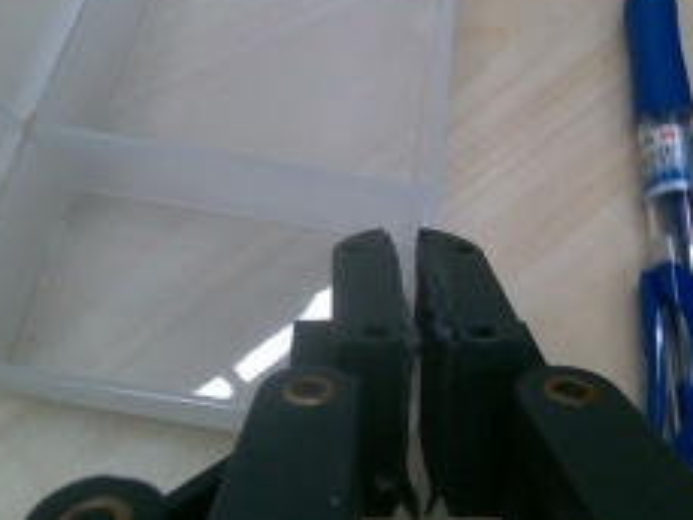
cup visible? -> no
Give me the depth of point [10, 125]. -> around 13.4 centimeters
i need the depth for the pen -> around 13.3 centimeters
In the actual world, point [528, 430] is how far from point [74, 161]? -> around 10.5 centimeters
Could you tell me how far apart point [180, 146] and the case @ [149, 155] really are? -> around 0.6 centimeters
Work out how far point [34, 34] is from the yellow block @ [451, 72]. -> no yellow block in this image
